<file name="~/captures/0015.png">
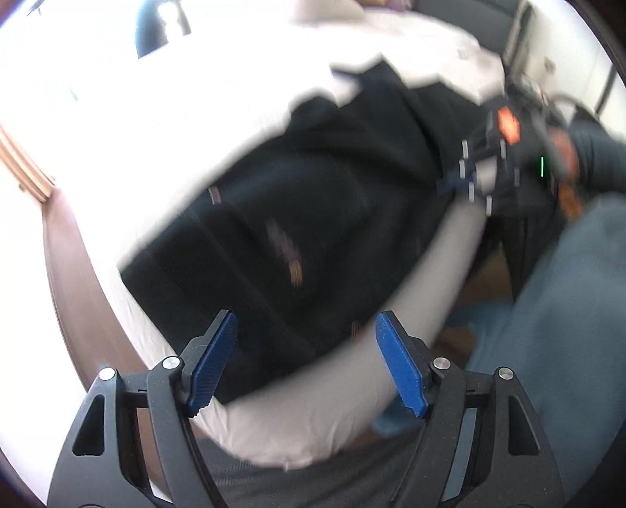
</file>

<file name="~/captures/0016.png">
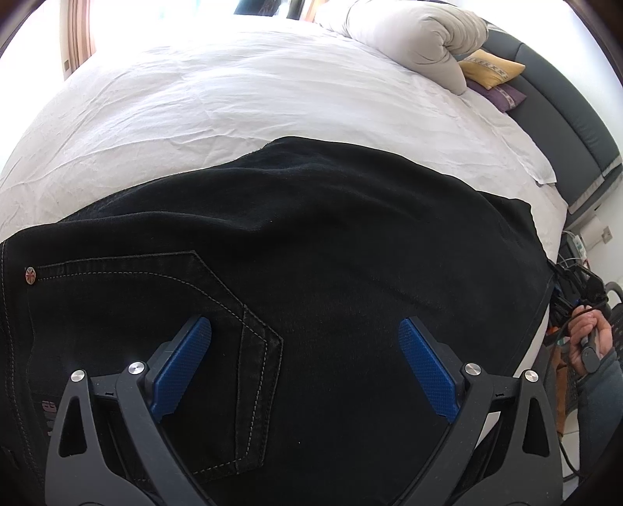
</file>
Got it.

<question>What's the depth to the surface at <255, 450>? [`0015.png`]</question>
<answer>0.186m</answer>
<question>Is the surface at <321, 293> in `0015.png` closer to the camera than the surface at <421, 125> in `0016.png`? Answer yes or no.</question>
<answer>Yes</answer>
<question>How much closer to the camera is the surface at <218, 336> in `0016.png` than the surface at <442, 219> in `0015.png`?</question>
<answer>0.174m</answer>
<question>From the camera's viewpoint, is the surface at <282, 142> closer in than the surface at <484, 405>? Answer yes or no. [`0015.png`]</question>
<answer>No</answer>
